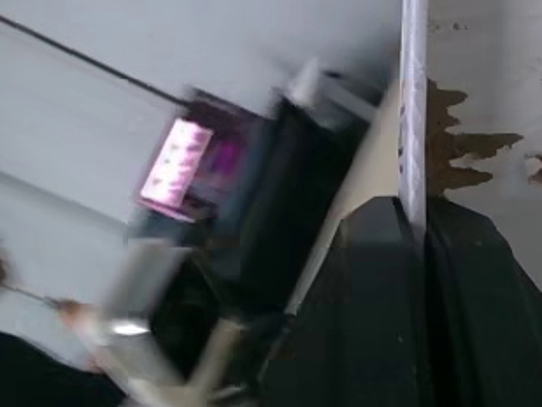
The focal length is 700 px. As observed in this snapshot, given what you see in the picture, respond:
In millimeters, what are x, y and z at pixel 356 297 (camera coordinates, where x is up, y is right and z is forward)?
(-9, 9, 70)

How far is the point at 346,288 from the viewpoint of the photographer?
7.1cm

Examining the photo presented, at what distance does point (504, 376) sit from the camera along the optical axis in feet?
0.200

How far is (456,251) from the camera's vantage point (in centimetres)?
7.4

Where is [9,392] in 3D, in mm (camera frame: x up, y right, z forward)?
(-244, -335, 947)

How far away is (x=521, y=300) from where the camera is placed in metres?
0.068

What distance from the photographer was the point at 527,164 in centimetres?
10.7

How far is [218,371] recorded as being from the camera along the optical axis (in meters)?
0.273

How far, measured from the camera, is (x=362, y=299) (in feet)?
0.228

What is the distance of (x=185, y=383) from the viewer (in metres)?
0.267

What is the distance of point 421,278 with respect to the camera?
0.077 metres
